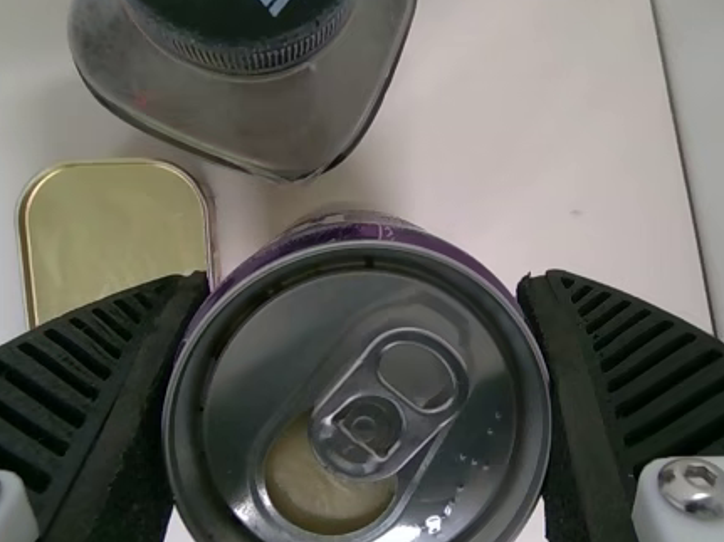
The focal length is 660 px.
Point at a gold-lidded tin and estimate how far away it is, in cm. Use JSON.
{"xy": [106, 225], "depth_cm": 20.2}
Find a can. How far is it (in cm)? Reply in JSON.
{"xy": [356, 401], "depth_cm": 9.4}
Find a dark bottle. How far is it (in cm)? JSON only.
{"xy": [244, 5], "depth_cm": 9.5}
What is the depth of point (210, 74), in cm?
11.1
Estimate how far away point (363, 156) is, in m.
0.26
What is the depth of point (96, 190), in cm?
20.0
